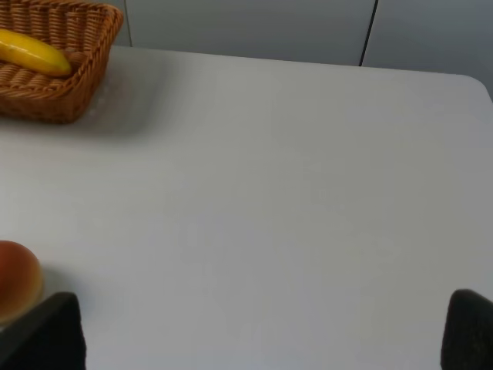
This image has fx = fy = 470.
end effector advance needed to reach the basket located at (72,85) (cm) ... 39.5
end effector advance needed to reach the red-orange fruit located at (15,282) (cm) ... 20.0
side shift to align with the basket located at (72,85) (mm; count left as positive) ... +171
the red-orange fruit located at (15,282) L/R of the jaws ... left
